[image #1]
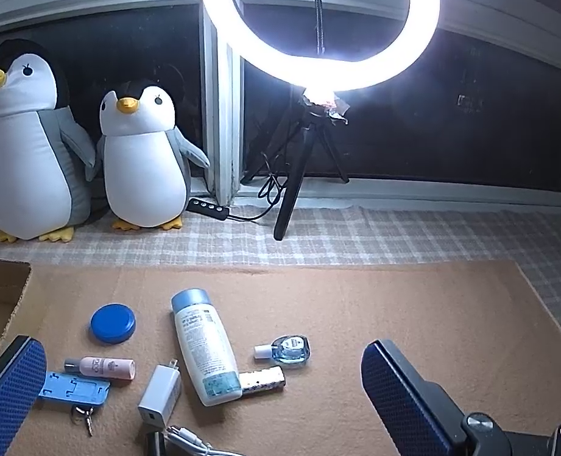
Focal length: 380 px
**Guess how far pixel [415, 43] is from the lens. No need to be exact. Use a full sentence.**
Pixel [415, 43] has a depth from the camera of 37 cm.

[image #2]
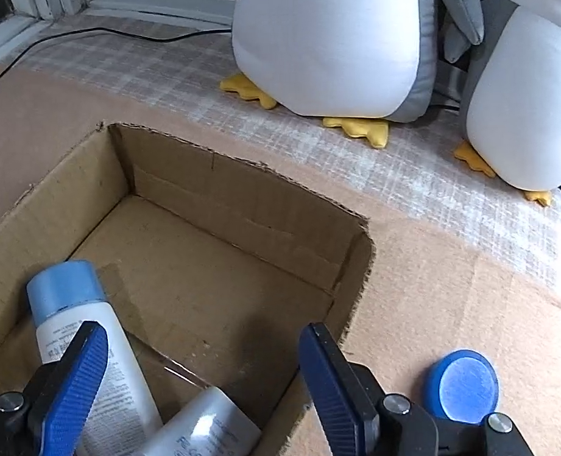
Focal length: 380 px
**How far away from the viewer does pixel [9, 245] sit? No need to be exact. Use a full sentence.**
The photo places pixel [9, 245] at a depth of 16 cm.

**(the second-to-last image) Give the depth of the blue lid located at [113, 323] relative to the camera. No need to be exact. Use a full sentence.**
In camera coordinates, the blue lid located at [113, 323] has a depth of 37 cm.

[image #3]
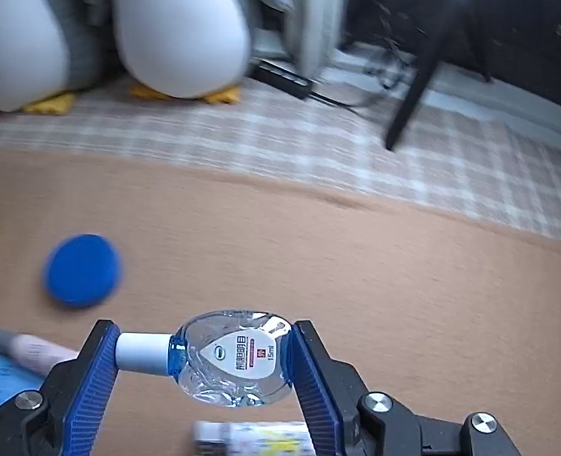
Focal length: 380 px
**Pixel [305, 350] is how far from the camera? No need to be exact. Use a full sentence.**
The camera is separated from pixel [305, 350] by 10 cm.

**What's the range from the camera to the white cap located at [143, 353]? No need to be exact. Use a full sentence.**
Measured from the camera, the white cap located at [143, 353] is 10 cm away.

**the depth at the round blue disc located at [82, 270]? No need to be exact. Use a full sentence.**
Seen from the camera, the round blue disc located at [82, 270] lies at a depth of 21 cm.

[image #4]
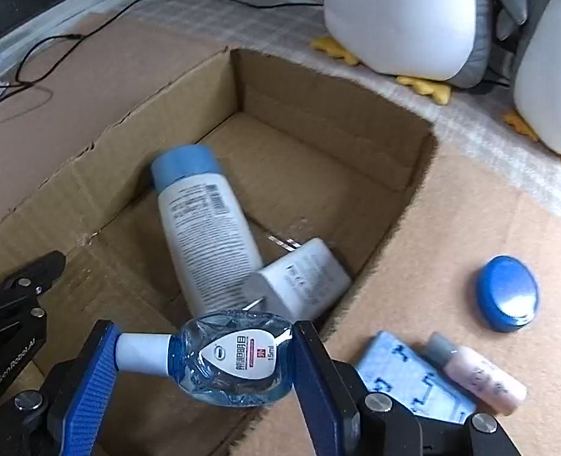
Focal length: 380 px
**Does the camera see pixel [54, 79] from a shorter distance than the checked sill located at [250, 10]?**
Yes

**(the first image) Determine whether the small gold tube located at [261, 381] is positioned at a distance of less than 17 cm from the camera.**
No

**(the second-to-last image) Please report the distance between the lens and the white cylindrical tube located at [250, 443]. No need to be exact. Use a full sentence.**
The white cylindrical tube located at [250, 443] has a depth from the camera of 17 cm.

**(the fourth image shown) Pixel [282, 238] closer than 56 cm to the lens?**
Yes

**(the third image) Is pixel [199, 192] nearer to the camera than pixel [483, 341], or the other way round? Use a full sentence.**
The nearer to the camera, of pixel [483, 341] and pixel [199, 192], is pixel [483, 341].

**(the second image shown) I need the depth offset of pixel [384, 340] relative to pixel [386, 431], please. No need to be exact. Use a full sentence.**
From the camera, pixel [384, 340] is more distant than pixel [386, 431] by 13 cm.

